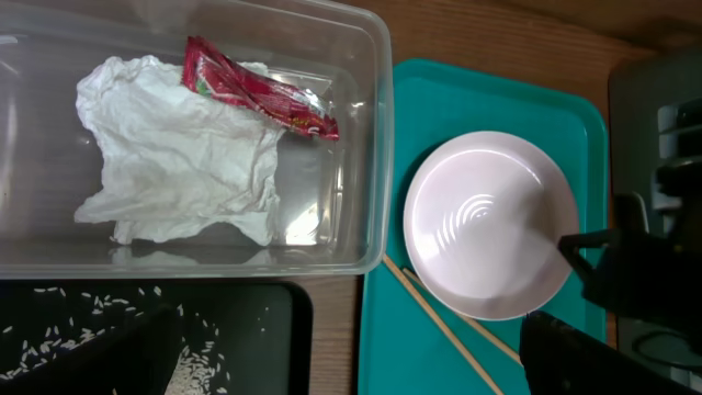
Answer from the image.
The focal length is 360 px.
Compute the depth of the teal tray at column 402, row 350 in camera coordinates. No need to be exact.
About 349 millimetres.
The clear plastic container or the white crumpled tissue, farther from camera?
The clear plastic container.
